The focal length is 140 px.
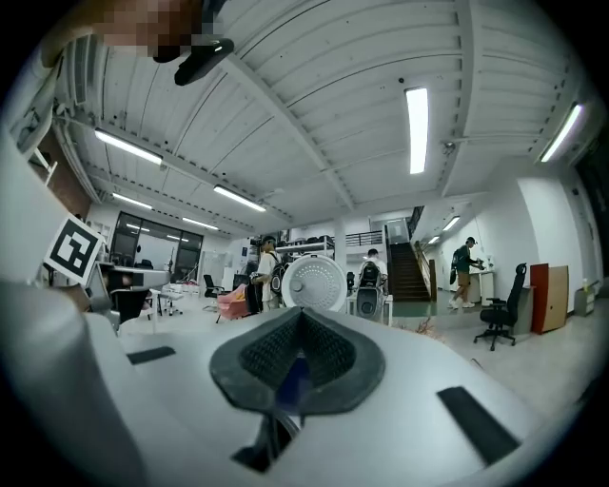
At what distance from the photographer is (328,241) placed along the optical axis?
9.713 feet

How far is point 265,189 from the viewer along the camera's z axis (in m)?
2.733

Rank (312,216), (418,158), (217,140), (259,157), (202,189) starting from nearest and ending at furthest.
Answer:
(418,158) → (217,140) → (259,157) → (202,189) → (312,216)

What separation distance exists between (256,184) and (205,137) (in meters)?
1.213

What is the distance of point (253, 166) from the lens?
6.928ft

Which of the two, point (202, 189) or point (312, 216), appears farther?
point (312, 216)

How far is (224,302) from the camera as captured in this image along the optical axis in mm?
2354

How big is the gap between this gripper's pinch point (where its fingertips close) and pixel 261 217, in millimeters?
4127

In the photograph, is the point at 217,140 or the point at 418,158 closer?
the point at 418,158

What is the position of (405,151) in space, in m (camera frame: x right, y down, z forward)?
(1.428, -1.201, 1.589)

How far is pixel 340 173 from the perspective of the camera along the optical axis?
2220 millimetres

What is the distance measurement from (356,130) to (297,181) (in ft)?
4.216

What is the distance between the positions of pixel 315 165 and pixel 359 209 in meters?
1.517

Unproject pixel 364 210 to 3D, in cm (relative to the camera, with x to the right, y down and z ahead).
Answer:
(134.2, -58.7, 299.1)

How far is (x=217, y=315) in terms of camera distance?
267.4cm

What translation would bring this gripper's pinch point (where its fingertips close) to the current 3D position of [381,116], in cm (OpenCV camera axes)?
(86.0, -138.9, 108.8)

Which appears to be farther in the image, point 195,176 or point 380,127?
point 195,176

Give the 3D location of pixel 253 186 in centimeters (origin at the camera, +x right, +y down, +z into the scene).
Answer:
(-97.9, -98.7, 264.3)

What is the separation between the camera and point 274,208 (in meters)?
3.494

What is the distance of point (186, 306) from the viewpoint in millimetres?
2728

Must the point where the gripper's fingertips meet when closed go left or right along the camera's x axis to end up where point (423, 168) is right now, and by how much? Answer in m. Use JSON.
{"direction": "right", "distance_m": 1.480}

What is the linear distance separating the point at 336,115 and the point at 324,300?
1.767 meters

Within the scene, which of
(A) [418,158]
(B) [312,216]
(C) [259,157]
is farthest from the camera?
(B) [312,216]

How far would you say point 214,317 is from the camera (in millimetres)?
2520

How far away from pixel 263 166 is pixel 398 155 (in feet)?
6.737

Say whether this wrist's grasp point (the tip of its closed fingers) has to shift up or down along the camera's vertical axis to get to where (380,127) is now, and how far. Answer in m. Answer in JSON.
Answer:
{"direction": "up", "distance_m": 1.344}

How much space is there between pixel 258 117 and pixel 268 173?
3.303 feet
